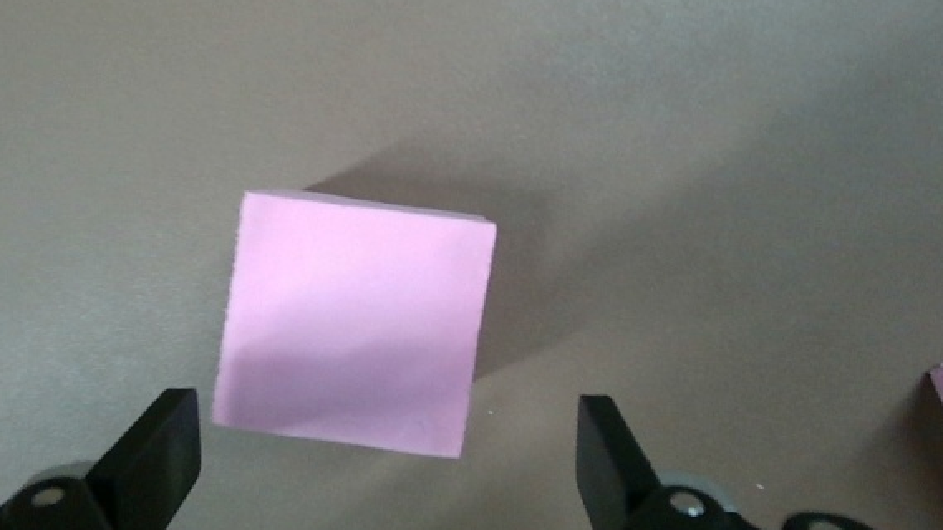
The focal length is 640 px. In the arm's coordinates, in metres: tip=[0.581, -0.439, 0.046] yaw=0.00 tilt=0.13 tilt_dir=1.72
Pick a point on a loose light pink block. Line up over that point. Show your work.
Loose light pink block: pixel (353, 323)
Spot straight below the gripper: (389, 427)
Offset right in the image ≈ -0.008 m
Offset up in the image ≈ 0.028 m
Image right, in the arm's axes = (cos(yaw), sin(yaw)) = (cos(0.00), sin(0.00)) = (1.000, 0.000)
Image up, in the arm's axes = (-sin(yaw), cos(yaw)) = (0.000, 1.000)
Move = offset right · image right + offset up · image up = -0.008 · (1.000, 0.000) + 0.028 · (0.000, 1.000) = (-0.008, 0.028) m
Target = tip + move = (0.581, -0.439) + (-0.008, 0.028) = (0.573, -0.411) m
Distance to move = √((-0.008)² + 0.028²) = 0.029 m
Lined up already (within 0.02 m)? 0.029 ≥ 0.02, so no
